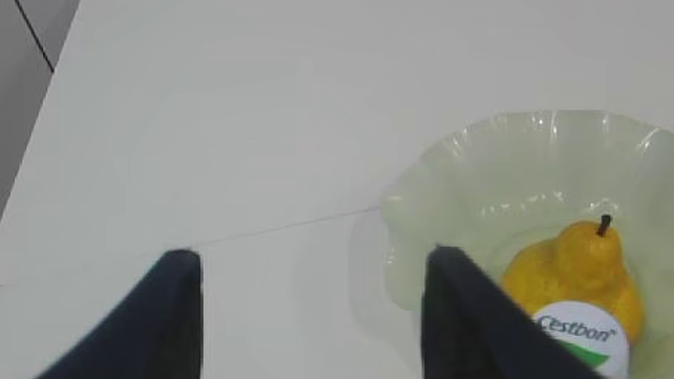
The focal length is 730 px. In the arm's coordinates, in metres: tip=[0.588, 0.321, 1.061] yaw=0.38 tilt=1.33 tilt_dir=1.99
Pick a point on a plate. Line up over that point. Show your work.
Plate: at (490, 179)
Spot straight below the gripper: below the picture
Offset right in the picture ≈ 0.090 m
Offset up in the picture ≈ 0.315 m
Picture right, in the arm's axes = (cos(yaw), sin(yaw)) = (cos(0.38), sin(0.38)) = (0.929, 0.371)
Picture up, in the arm's axes = (-sin(yaw), cos(yaw)) = (-0.371, 0.929)
Move = offset right × picture right + offset up × picture up = 0.090 × (0.929, 0.371) + 0.315 × (-0.371, 0.929) = (-0.033, 0.326) m
Target = tip + move = (0.588, 0.321) + (-0.033, 0.326) = (0.555, 0.647) m
Length of the move = √((-0.033)² + 0.326²) = 0.328 m
Lined up already (within 0.02 m)? 0.328 ≥ 0.02, so no
